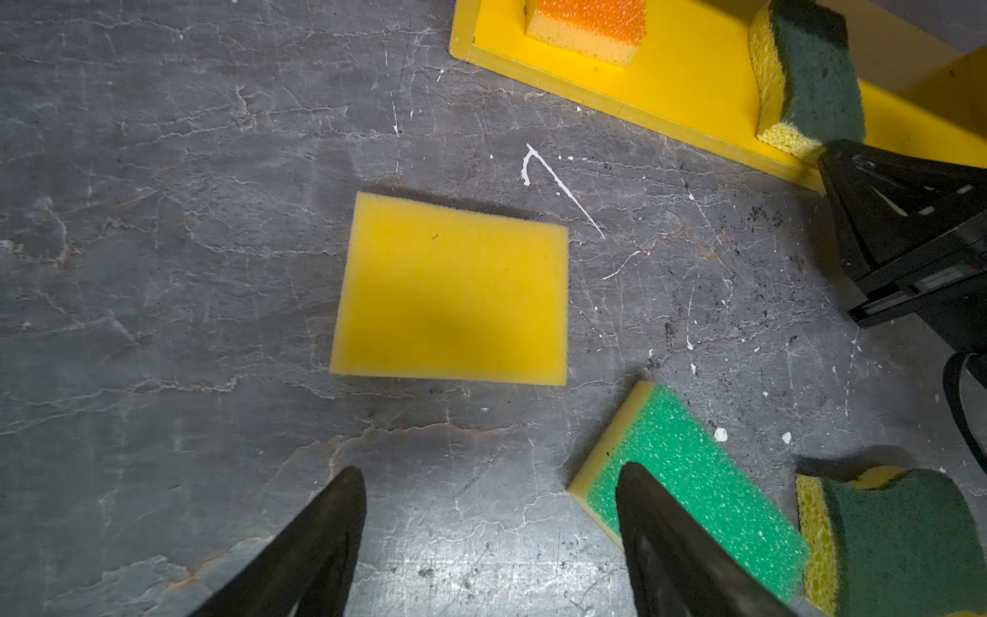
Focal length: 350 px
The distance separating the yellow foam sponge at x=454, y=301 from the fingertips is 7.3 cm.
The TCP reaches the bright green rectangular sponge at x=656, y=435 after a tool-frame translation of 8.2 cm right, 4.6 cm down and 6.0 cm forward.
